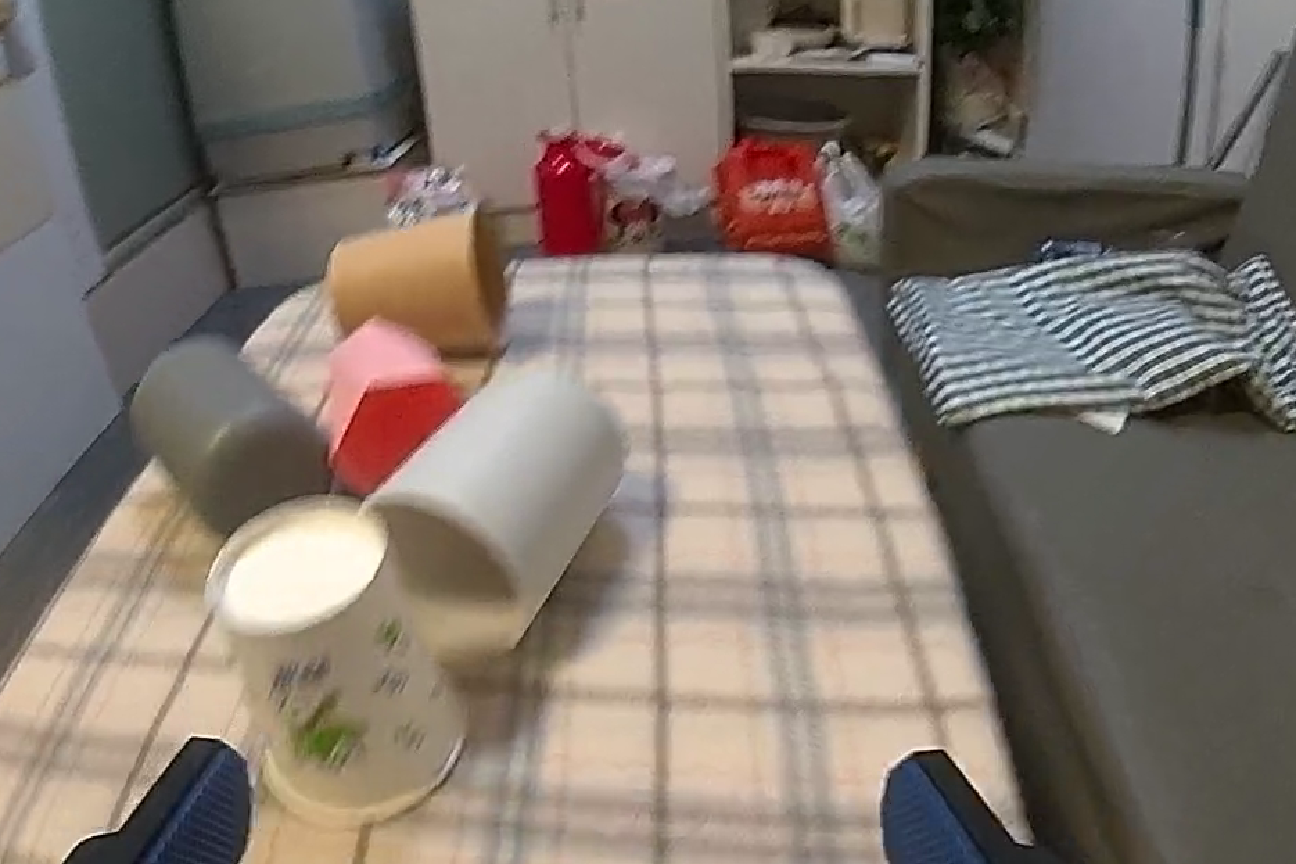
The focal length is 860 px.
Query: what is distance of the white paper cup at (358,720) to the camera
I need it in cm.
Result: Around 23.7 cm.
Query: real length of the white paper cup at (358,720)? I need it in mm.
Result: I'd guess 102 mm.
